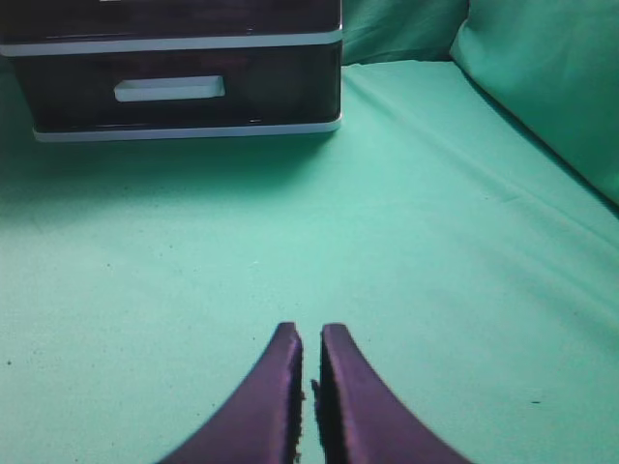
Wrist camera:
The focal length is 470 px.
camera range to the bottom drawer located at (174, 92):
43.9 cm
the bottom drawer located at (174, 92) width (real):
8.3 cm
the bottom drawer located at (174, 92) length:
31.3 cm
